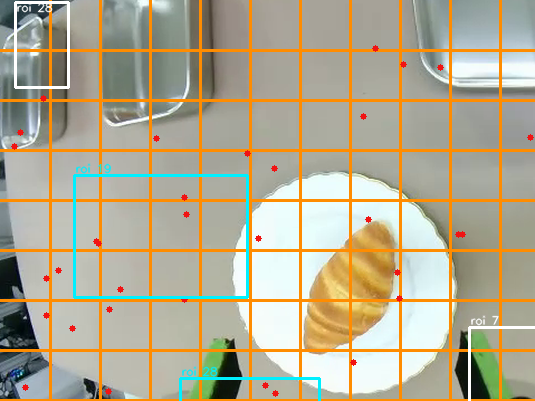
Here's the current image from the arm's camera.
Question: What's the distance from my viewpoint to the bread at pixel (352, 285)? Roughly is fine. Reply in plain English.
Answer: Somewhere near 34 cm.

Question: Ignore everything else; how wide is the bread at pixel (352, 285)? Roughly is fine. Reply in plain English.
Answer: It's about 7 cm across.

